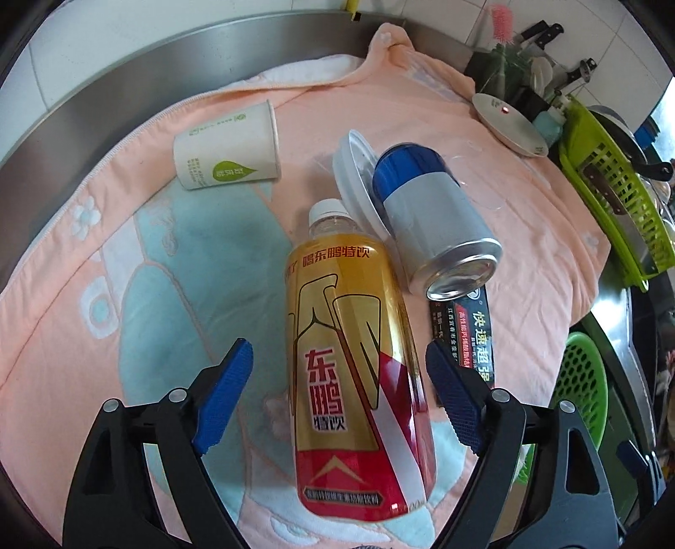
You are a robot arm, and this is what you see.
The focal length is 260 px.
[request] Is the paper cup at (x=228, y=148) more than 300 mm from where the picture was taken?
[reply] No
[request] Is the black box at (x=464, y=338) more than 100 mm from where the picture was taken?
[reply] Yes
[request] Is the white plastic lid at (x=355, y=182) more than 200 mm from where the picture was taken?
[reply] No
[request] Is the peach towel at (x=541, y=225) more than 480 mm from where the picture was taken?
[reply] No
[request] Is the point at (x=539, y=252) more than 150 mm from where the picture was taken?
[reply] Yes
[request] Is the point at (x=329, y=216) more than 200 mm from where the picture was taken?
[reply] No
